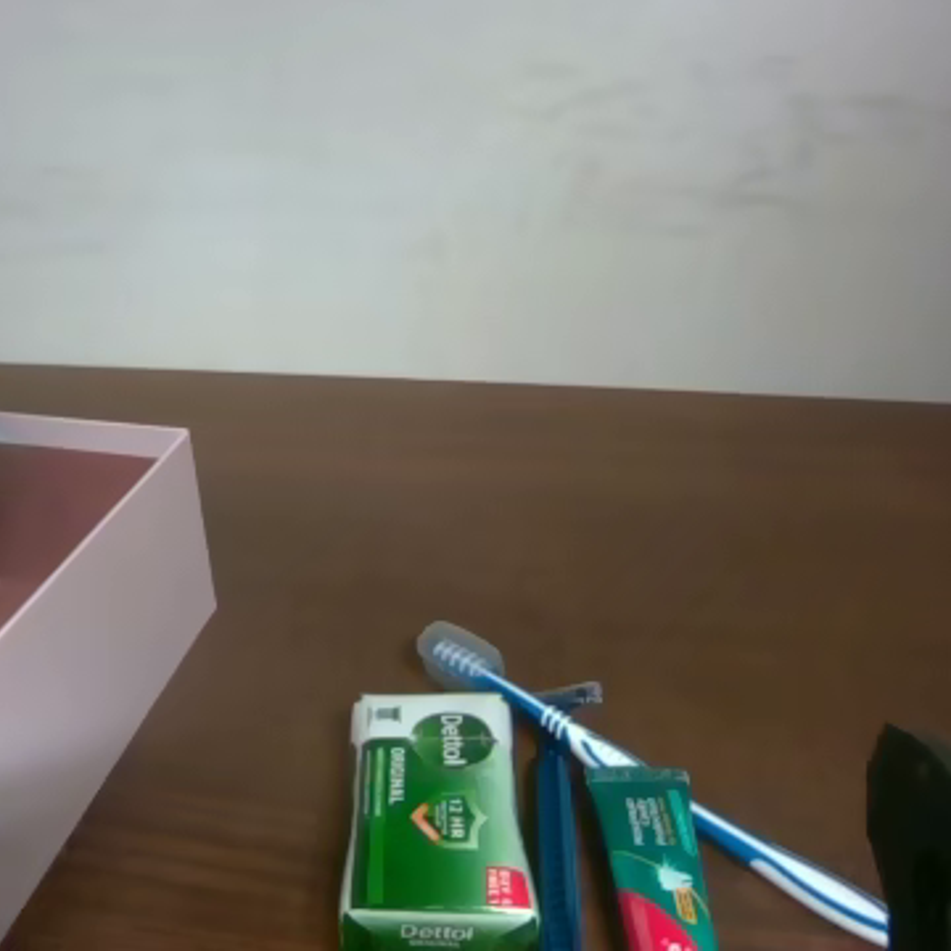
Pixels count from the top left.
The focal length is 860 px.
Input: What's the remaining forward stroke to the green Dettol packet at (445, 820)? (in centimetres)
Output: 11.8
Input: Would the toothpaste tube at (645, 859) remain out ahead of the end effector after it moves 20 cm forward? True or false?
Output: false
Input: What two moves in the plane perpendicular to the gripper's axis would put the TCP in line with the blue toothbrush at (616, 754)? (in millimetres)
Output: 77 to the right; 142 down
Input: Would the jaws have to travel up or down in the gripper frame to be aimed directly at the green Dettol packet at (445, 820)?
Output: down
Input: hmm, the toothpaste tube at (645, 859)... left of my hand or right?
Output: right
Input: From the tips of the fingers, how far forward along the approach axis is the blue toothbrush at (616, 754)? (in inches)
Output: 6.3
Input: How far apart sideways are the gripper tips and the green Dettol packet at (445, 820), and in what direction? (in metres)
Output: 0.015 to the right
